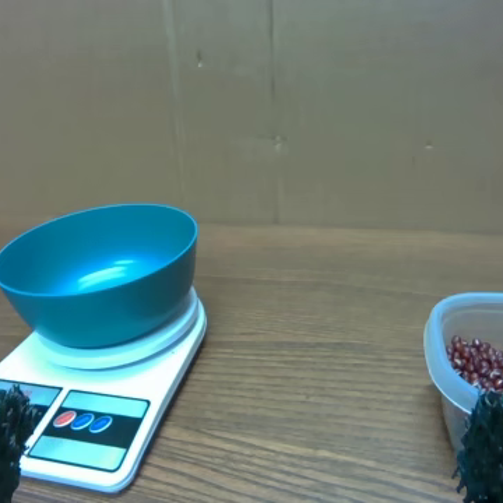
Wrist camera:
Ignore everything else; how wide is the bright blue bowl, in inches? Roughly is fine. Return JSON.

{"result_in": 5}

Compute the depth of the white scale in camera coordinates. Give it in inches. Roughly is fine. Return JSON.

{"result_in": 13}

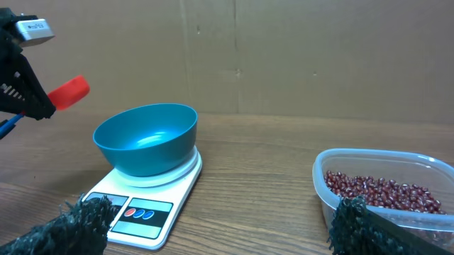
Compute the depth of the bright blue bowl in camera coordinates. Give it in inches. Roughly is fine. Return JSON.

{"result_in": 18}

